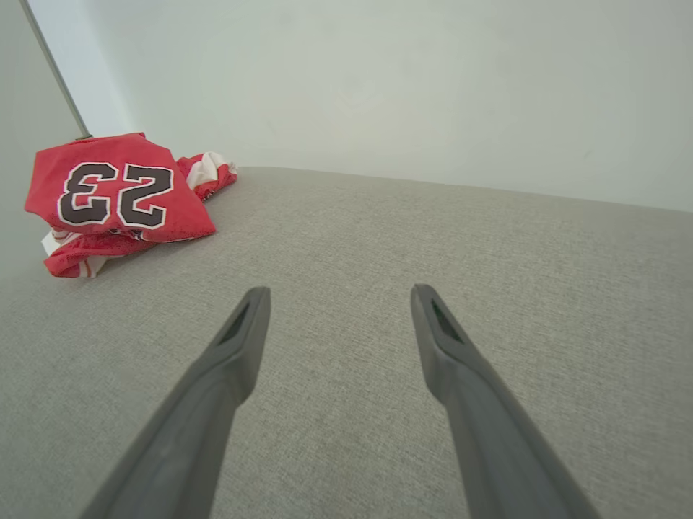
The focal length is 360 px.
* **the jersey at (115, 198) z distance from camera:** 325 millimeters
* **distance camera to the point at (686, 344):** 178 millimeters
* **3D dist the point at (686, 344) to the point at (477, 316):** 109 millimeters
